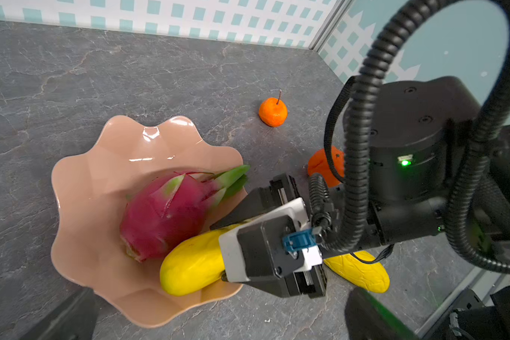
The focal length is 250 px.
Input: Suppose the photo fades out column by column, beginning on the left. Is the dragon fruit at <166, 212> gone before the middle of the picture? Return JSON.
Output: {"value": "yes"}
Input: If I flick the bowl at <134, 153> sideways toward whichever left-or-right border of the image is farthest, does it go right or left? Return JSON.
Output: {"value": "right"}
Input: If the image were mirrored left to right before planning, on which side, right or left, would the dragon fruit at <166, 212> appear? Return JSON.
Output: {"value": "right"}
